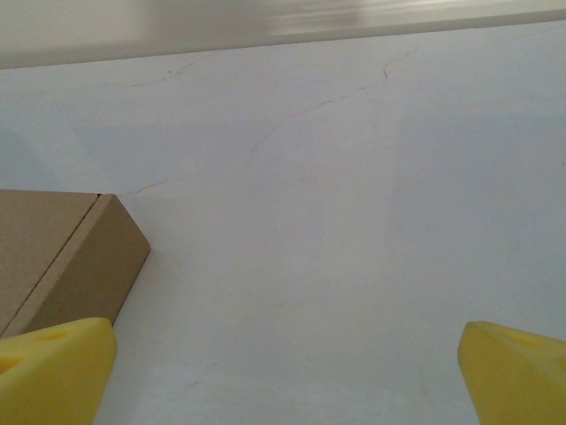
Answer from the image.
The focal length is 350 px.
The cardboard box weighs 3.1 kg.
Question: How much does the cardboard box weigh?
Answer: The cardboard box weighs 3.1 kg.

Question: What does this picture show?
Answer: A pale, faintly veined surface with part of a brown cardboard box at the left and two yellow gripper fingers at the bottom corners.

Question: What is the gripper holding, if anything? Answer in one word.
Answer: Nothing

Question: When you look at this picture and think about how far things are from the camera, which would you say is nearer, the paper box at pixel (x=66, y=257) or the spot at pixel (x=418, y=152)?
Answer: paper box at pixel (x=66, y=257)

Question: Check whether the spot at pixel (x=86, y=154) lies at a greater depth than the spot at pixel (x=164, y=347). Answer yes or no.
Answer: Yes

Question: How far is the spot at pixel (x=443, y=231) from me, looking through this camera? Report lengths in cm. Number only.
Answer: 19.6

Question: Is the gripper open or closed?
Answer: It is open.

